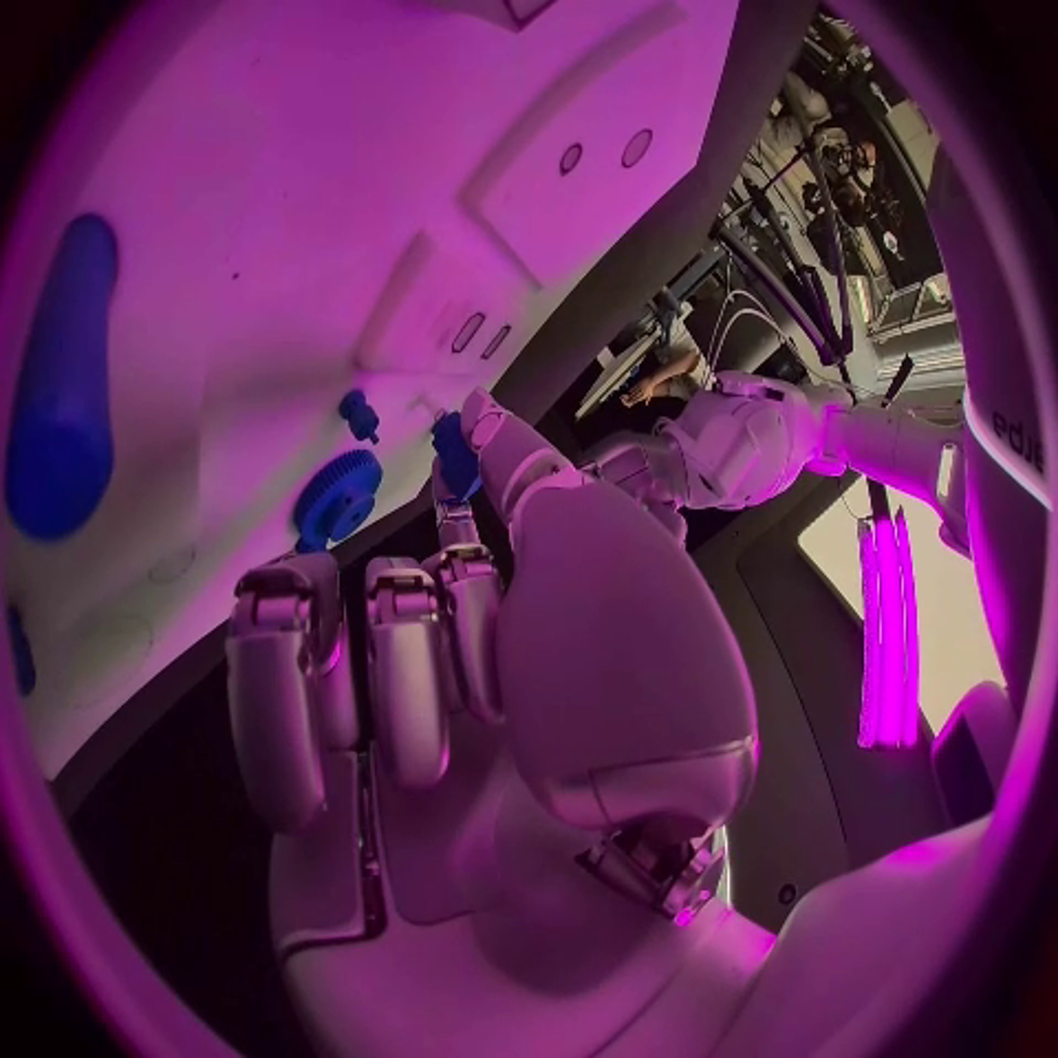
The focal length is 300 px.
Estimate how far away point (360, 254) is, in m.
0.072
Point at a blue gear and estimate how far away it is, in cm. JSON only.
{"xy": [340, 497], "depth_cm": 15.7}
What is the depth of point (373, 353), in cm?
11.0
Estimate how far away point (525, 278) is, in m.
0.153
